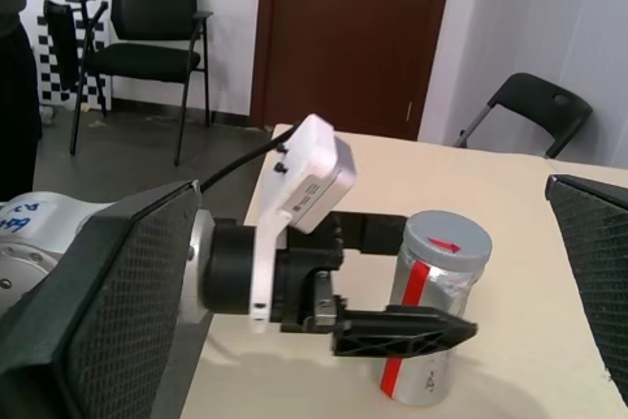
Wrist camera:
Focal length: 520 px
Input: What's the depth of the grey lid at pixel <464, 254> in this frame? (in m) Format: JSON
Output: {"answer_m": 0.289}
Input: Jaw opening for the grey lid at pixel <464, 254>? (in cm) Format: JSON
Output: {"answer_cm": 5.0}
